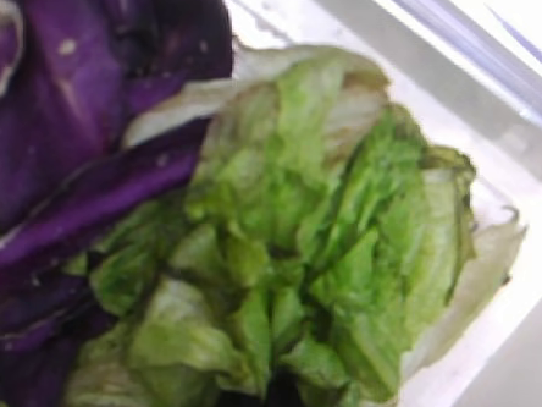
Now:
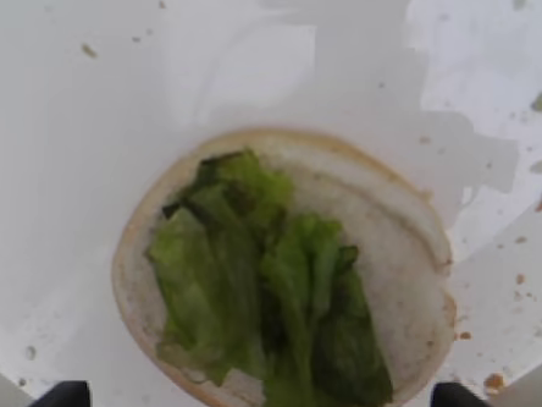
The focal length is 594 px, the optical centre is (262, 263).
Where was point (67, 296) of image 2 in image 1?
out of view
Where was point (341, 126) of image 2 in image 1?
out of view
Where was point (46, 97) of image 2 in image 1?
out of view
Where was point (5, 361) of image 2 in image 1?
out of view
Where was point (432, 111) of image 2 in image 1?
out of view
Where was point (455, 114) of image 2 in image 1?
out of view
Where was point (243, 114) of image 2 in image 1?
out of view
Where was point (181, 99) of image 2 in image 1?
out of view
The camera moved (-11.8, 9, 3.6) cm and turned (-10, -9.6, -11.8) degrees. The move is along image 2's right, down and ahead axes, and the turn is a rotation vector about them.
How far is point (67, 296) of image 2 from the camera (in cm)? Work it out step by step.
Same point in image 1: out of view, so can't triangulate
Estimated depth ~ 18.5 cm
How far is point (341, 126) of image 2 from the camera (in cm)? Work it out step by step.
Same point in image 1: out of view, so can't triangulate
Estimated depth ~ 15.2 cm
